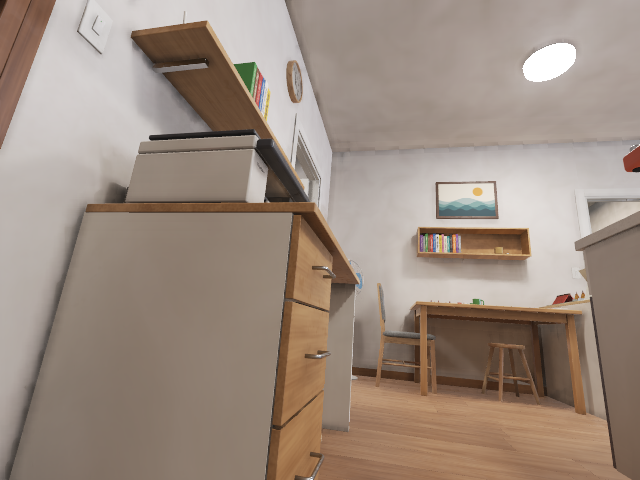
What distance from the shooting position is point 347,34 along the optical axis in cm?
251.9

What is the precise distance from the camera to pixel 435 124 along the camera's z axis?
3.52m

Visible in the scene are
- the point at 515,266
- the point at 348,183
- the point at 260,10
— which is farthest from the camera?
the point at 348,183

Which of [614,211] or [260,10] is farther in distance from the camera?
[614,211]

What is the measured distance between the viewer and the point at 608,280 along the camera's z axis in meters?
1.10

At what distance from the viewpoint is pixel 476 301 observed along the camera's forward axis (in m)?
2.97

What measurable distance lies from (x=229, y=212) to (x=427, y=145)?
12.154 feet

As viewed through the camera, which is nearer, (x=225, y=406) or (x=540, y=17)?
(x=225, y=406)

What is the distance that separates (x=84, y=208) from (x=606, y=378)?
1715mm

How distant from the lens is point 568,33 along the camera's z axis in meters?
2.37

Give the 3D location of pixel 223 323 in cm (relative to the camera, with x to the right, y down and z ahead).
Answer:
(-19.8, 17.1, 65.5)

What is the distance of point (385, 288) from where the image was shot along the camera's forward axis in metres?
3.63

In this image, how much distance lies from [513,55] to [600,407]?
2.74 meters

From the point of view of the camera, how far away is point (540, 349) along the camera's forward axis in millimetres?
3166

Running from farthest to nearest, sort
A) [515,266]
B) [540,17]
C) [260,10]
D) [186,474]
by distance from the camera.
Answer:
[515,266]
[540,17]
[260,10]
[186,474]

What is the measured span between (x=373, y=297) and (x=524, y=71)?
251.9 centimetres

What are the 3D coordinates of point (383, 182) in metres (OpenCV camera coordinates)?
(0.790, -0.715, 3.976)

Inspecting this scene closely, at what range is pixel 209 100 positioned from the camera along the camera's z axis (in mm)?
1208

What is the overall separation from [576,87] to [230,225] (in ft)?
11.66

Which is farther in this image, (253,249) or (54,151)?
(54,151)

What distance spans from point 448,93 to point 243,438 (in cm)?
332.3

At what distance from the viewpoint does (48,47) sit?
0.73 meters

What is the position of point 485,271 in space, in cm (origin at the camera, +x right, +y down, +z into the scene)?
(179.2, 34.1, 346.2)
